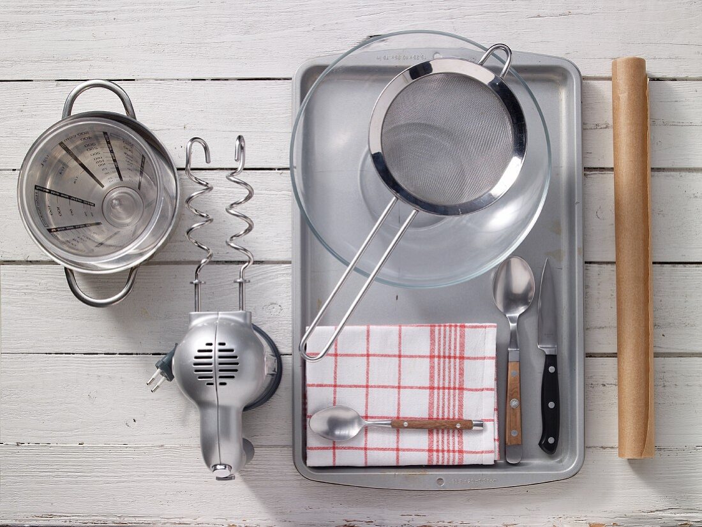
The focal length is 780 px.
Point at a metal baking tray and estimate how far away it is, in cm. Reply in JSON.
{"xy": [471, 302], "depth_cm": 76.1}
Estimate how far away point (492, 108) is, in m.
0.708
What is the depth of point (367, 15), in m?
0.770
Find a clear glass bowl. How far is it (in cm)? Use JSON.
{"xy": [364, 193], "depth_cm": 72.8}
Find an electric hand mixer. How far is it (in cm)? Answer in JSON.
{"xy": [223, 349], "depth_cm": 67.4}
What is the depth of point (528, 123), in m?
0.719
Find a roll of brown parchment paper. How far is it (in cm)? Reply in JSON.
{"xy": [632, 256], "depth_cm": 74.3}
